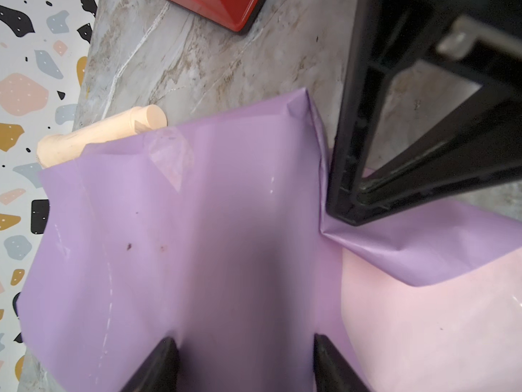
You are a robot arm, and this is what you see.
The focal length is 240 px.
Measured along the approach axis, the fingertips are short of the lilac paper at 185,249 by 0.019m.
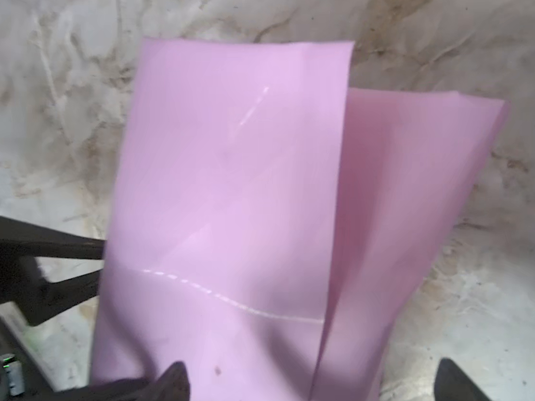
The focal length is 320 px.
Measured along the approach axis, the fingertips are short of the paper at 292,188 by 0.029m.
